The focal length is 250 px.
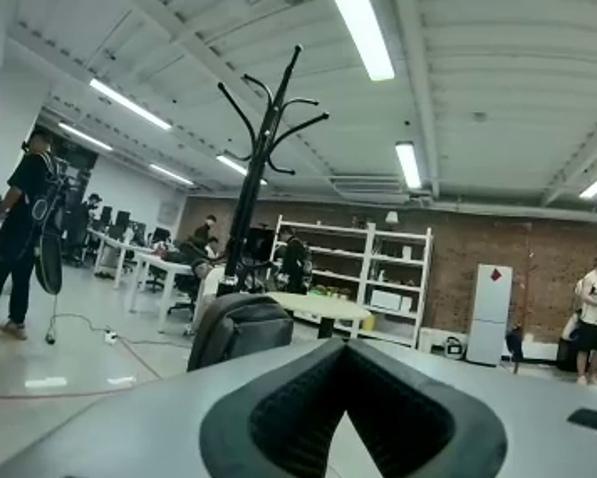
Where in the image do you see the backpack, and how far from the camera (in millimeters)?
(240, 331), 558 millimeters

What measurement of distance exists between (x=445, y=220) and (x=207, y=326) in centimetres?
444.9

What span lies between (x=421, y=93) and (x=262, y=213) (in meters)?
4.293

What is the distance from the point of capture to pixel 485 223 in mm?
3642

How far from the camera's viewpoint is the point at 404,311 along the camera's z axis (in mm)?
3664

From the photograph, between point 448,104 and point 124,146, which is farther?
point 124,146

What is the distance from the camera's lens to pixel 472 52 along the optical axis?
1.364 metres

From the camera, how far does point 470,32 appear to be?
120.5cm

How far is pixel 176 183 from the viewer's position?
560.7 centimetres

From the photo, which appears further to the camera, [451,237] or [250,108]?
[451,237]

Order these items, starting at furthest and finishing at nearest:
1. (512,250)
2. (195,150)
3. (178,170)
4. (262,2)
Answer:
(178,170), (195,150), (512,250), (262,2)

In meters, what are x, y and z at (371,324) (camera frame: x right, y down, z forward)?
(1.150, 1.405, 3.896)

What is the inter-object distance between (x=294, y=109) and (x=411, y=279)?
3.108 m

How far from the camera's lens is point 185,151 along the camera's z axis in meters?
4.828

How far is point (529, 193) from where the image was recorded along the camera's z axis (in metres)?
3.126

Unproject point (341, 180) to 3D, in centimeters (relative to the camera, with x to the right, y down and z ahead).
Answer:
(77.0, -107.5, 448.4)

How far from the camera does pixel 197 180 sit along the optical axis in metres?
5.418

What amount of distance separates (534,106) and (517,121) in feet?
0.944
